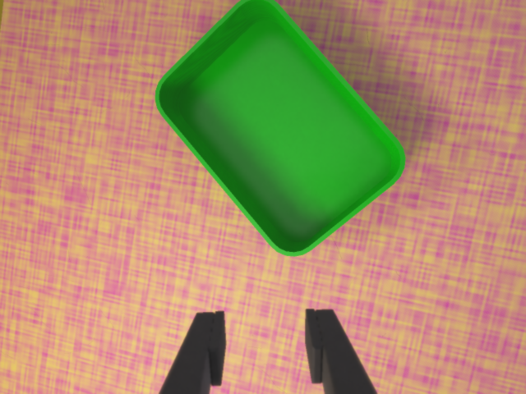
Left/right offset of the spot at (452, 272) with respect to the end effector?
Answer:
right by 6.8 in
What left/right and up/down correction puts the tray located at (279, 127) dead ahead of the jaws?
Answer:
right by 0.7 in, then up by 0.3 in
Does the spot at (107, 178) appear on the left or right relative to the tool tip?
Answer:
left
With 20 in more along my pointing direction, would I still be short of the tray located at (279, 127)? (Y/N)
Answer:
N
I want to know how far the spot at (107, 178) is from the camera.
Answer:
about 16.0 in
The spot at (417, 274) closer than 6 in to the fingertips? (Y/N)
Answer:
N
